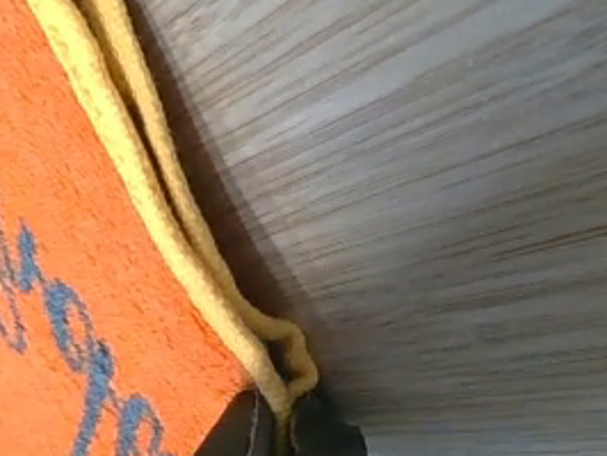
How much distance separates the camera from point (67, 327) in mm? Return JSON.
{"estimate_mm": 181}

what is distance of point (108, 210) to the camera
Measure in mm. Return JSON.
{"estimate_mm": 150}

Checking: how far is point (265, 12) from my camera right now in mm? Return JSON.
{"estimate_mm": 112}

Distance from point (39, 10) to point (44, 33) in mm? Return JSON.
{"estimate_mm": 4}

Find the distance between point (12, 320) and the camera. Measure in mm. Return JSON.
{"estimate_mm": 199}

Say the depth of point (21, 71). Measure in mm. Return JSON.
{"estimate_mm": 146}

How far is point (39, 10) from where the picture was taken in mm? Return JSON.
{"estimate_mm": 134}

